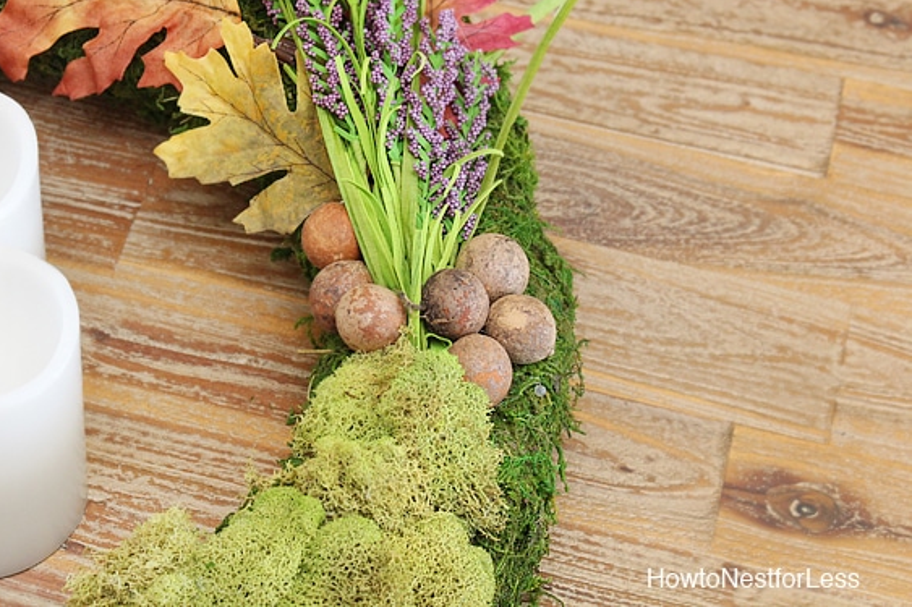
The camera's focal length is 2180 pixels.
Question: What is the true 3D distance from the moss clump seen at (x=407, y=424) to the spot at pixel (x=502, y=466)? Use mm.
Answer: Roughly 40 millimeters in a straight line.

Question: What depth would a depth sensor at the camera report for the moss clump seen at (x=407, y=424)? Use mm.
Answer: It's roughly 728 millimeters from the lens.

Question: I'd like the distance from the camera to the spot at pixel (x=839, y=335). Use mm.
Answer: That's 866 millimeters.

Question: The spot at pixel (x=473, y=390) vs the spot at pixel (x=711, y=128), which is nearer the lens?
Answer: I'd say the spot at pixel (x=473, y=390).

